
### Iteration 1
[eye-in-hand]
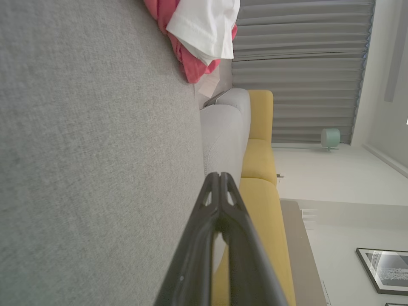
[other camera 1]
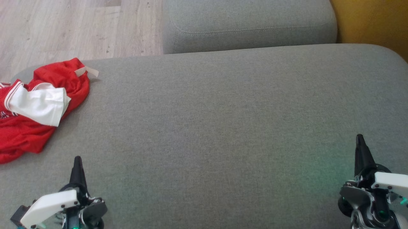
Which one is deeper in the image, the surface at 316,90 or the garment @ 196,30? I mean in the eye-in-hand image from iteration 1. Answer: the surface at 316,90

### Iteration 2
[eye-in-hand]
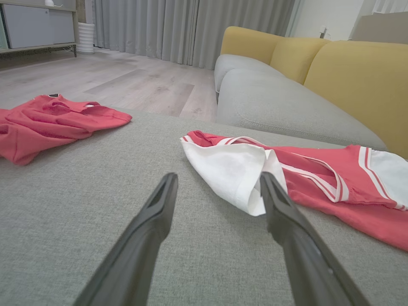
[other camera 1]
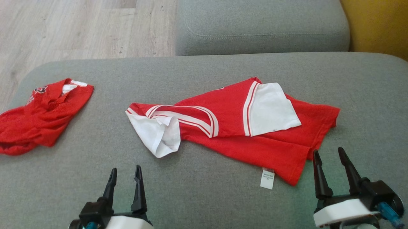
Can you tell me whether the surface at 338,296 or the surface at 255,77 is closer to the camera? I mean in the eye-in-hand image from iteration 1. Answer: the surface at 338,296
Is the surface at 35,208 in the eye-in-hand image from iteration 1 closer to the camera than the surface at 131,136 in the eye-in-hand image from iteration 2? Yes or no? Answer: yes
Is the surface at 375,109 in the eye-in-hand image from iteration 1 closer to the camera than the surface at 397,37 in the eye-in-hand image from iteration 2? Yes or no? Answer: no
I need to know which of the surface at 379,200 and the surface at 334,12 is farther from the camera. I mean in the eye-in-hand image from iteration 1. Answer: the surface at 334,12
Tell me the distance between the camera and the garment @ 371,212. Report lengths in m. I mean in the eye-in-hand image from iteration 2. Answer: 0.23 m
